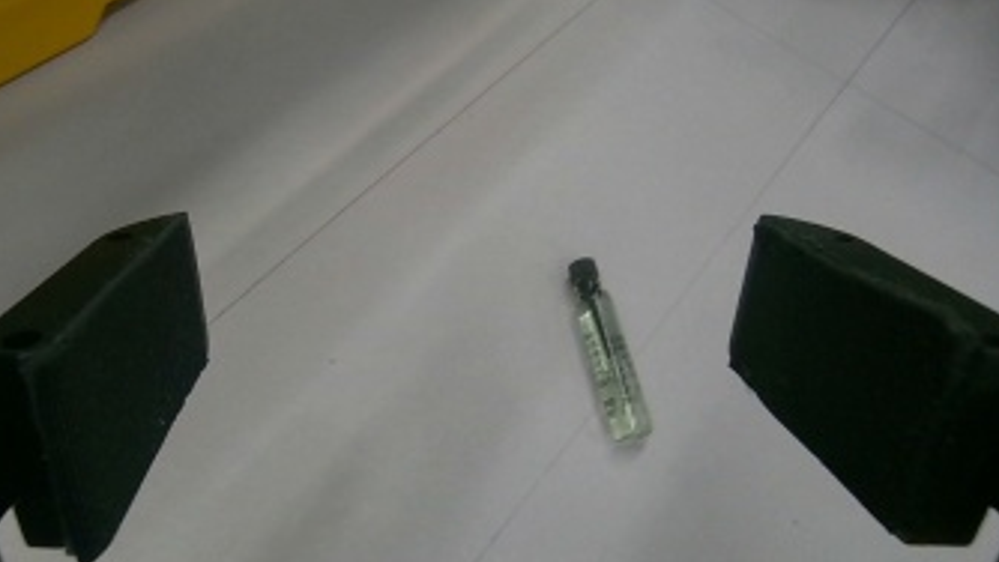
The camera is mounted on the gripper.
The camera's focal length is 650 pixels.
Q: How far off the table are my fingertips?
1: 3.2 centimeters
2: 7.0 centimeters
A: 2
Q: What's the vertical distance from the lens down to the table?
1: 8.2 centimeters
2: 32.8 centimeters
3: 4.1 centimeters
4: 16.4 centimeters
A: 4
